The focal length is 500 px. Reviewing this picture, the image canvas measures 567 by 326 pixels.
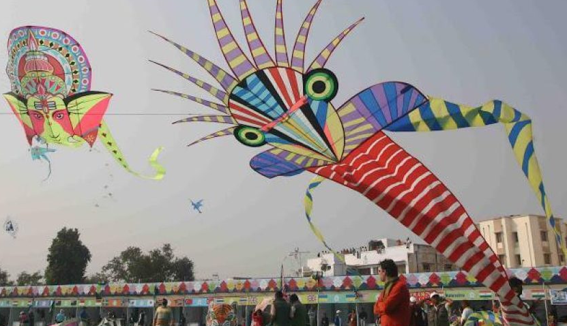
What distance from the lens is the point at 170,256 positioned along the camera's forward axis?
247ft

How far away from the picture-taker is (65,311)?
38.5m

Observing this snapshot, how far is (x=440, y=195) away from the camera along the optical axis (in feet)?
23.3

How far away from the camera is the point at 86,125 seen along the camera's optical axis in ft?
42.2

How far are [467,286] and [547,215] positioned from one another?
1945cm

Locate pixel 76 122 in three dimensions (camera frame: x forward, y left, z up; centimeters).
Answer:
(1282, 528, 104)

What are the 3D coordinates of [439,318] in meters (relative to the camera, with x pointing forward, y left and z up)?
(10.54, -3.28, -3.27)

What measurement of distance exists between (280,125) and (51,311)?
3333 cm

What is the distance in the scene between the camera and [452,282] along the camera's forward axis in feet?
81.6

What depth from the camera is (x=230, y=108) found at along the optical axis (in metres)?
10.2

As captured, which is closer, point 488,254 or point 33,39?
point 488,254

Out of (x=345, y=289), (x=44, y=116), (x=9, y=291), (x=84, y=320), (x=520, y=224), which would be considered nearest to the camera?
(x=44, y=116)

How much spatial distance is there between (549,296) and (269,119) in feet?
59.7

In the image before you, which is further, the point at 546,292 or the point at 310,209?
the point at 546,292

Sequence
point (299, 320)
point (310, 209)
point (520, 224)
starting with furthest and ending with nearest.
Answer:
point (520, 224)
point (310, 209)
point (299, 320)

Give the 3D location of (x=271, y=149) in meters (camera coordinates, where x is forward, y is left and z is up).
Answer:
(10.68, 0.25, 0.28)

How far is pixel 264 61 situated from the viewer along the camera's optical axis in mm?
9785

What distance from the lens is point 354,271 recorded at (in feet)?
44.4

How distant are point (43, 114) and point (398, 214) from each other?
997 cm

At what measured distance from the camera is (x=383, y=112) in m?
9.31

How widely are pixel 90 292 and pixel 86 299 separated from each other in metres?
0.63

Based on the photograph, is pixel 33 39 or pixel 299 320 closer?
pixel 299 320

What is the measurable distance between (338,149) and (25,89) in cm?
816
